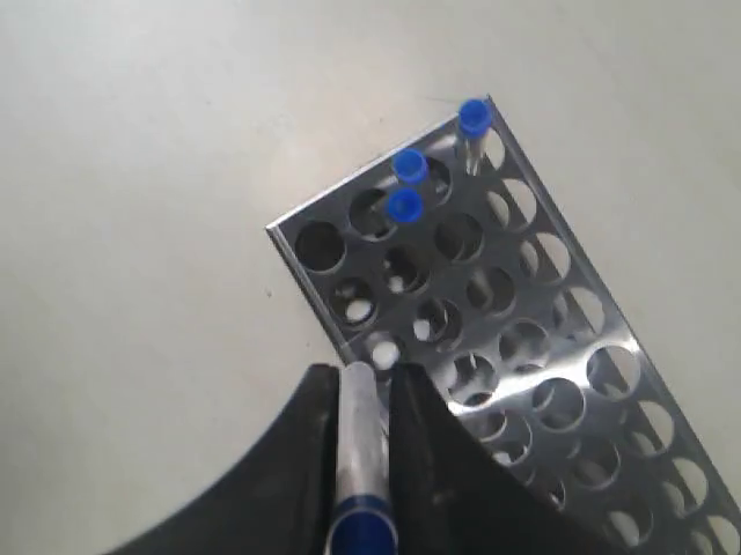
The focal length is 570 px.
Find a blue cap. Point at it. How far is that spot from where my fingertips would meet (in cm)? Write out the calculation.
Where the fingertips would meet: at (366, 405), depth ≈ 12.0 cm
Blue cap: at (475, 115), depth ≈ 20.6 cm
Ahead = object depth − fingertip depth = 20.6 − 12.0 = 8.6 cm
Right of the fingertips ≈ 3.9 cm
Down from the fingertips ≈ -8.2 cm
Straight-line distance = √(ahead² + right² + down²) = √(8.6² + 3.9² + (-8.2)²) = 12.5 cm
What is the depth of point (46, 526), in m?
0.30
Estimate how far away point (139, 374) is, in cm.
31.0
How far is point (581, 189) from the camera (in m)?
0.33
